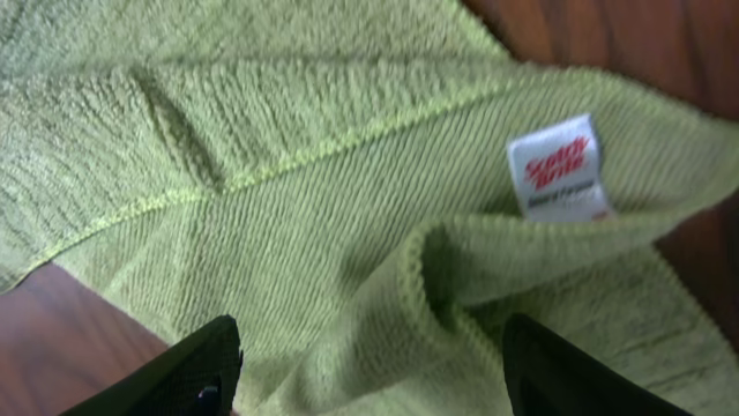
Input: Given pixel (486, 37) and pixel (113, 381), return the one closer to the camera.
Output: pixel (486, 37)
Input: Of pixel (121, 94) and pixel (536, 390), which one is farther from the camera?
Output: pixel (121, 94)
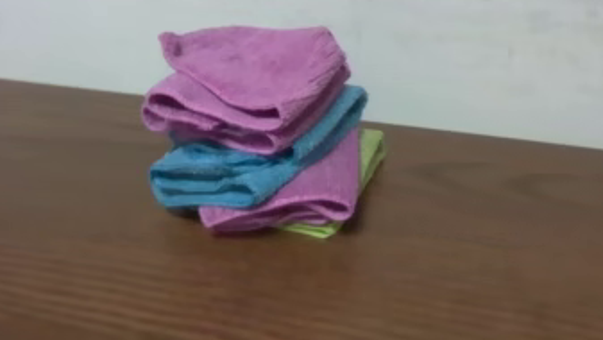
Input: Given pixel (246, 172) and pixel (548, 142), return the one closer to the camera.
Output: pixel (246, 172)
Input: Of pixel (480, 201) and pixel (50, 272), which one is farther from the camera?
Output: pixel (480, 201)
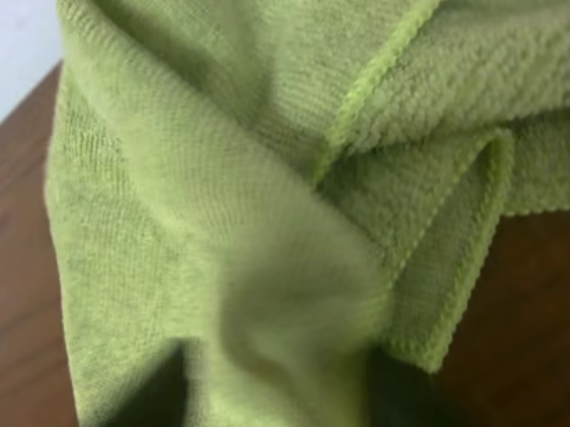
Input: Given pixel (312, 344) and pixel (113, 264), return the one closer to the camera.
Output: pixel (312, 344)
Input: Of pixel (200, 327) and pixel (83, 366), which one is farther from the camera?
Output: pixel (83, 366)
